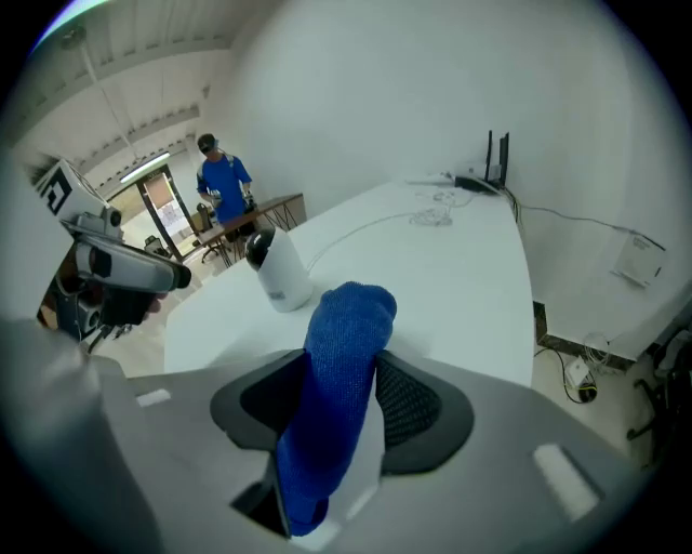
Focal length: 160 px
From where this photo was taken, how far away is the point at (346, 376)? Tell me briefly.
=> The camera is 0.087 m from the point at (346, 376).
Say the depth of the point at (478, 170). Tell me briefly.
=> Around 0.425 m.
Say the depth of the point at (199, 292). Tell me briefly.
=> 0.329 m or so.
Tell me the distance from the viewpoint to the point at (386, 207). Tell me briefly.
=> Looks like 0.481 m.
Judging from the image, how far is the point at (387, 153) from the point at (279, 287)? Tell me briefly.
=> About 0.987 m.
